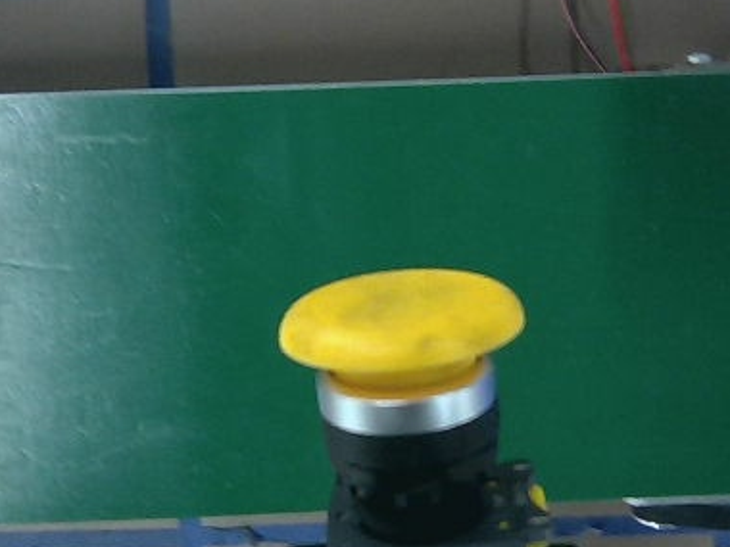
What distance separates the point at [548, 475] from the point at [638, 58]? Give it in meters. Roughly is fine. 0.17
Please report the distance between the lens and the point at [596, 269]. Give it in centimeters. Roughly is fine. 30
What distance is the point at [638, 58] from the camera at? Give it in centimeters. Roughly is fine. 35
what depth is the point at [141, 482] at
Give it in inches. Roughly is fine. 12
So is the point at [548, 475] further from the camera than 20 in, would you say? no
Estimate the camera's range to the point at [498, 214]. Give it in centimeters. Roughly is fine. 29
